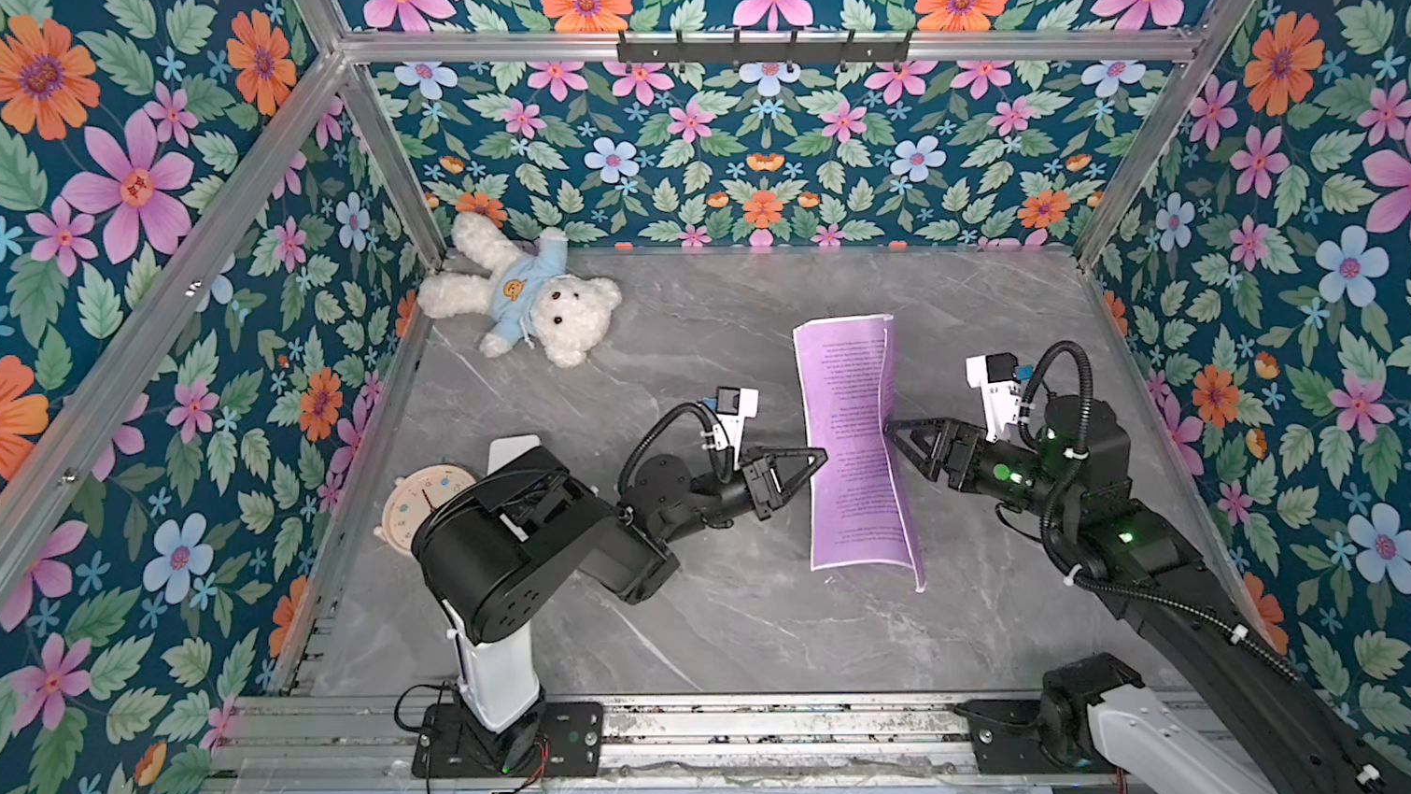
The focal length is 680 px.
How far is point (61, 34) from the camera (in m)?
0.581
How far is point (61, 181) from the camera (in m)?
0.586
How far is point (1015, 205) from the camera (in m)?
1.193
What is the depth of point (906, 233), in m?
1.241
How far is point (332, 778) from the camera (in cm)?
73.5
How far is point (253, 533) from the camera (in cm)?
82.2
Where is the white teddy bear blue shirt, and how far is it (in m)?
(528, 292), 1.051 m
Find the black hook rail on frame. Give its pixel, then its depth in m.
(680, 51), 0.930 m
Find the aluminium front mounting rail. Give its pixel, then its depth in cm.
(293, 746), 76.3 cm
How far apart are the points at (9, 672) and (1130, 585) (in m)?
0.881
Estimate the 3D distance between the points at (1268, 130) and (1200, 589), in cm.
64.0
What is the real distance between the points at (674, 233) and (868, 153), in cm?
36.4
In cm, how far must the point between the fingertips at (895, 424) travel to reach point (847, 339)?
11.8
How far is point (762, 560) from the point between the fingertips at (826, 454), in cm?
20.0
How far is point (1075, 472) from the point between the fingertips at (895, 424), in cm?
21.3
